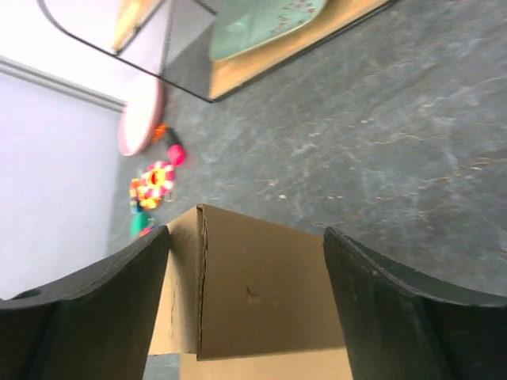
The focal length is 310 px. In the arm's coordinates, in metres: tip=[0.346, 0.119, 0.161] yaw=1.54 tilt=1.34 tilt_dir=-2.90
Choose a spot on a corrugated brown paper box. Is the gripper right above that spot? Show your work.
Corrugated brown paper box: at (247, 293)
Spot straight below the gripper: (248, 234)
Gap right in the image ≈ 0.002 m
Gap up in the image ≈ -0.027 m
Image right, in the arm's axes = (cos(yaw), sin(yaw)) = (cos(1.54), sin(1.54)) = (0.031, 1.000)
Image up, in the arm's axes = (-sin(yaw), cos(yaw)) = (-1.000, 0.031)
Move = gap right × image right + gap up × image up = 0.002 × (0.031, 1.000) + (-0.027) × (-1.000, 0.031) = (0.027, 0.001) m
Target = tip + move = (0.346, 0.119) + (0.027, 0.001) = (0.373, 0.120) m
Distance to move = √(0.027² + 0.001²) = 0.027 m
Lined up (within 0.02 m)? 0.027 ≥ 0.02, so no
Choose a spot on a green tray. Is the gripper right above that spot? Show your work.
Green tray: at (247, 24)
Spot straight below the gripper: (248, 234)
Gap right in the image ≈ -0.128 m
Gap up in the image ≈ 0.323 m
Image right, in the arm's axes = (cos(yaw), sin(yaw)) = (cos(1.54), sin(1.54)) = (0.031, 1.000)
Image up, in the arm's axes = (-sin(yaw), cos(yaw)) = (-1.000, 0.031)
Move = gap right × image right + gap up × image up = -0.128 × (0.031, 1.000) + 0.323 × (-1.000, 0.031) = (-0.327, -0.118) m
Target = tip + move = (0.346, 0.119) + (-0.327, -0.118) = (0.019, 0.001) m
Distance to move = √((-0.327)² + (-0.118)²) = 0.348 m
Lined up (within 0.02 m)? 0.348 ≥ 0.02, so no
